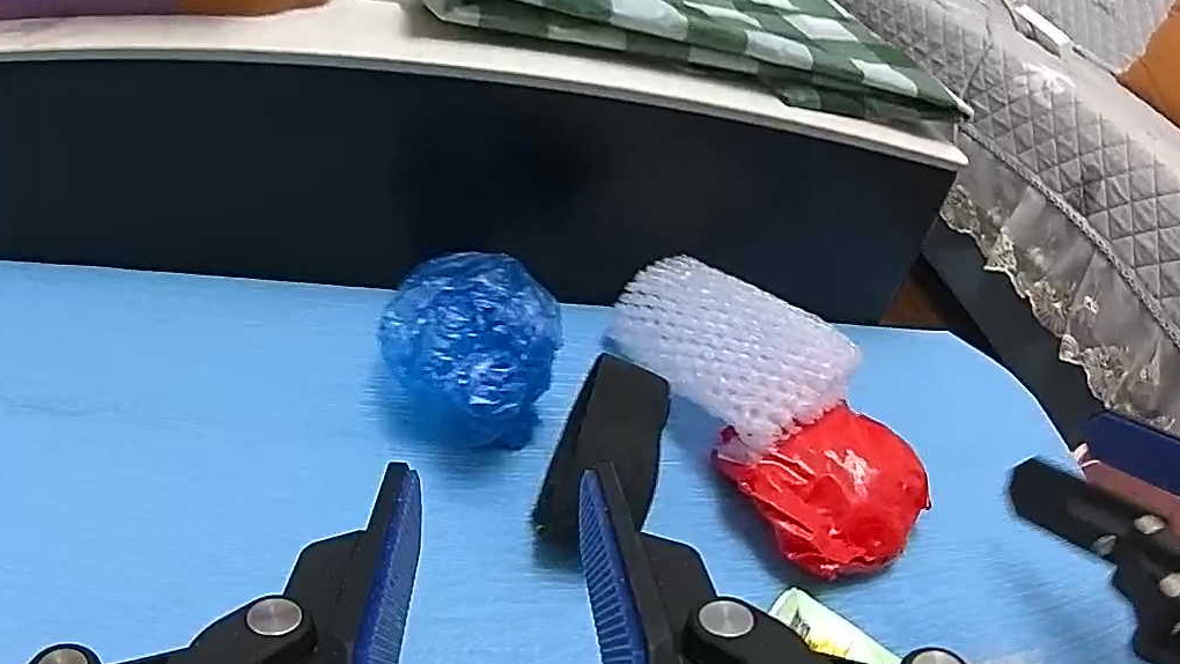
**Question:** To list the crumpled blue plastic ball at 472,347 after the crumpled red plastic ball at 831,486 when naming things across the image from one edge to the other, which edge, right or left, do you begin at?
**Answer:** right

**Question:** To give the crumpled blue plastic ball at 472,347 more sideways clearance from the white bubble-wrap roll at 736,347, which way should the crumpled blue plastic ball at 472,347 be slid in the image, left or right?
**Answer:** left

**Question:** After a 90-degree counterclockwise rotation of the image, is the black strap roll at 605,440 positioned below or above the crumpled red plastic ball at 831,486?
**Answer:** below

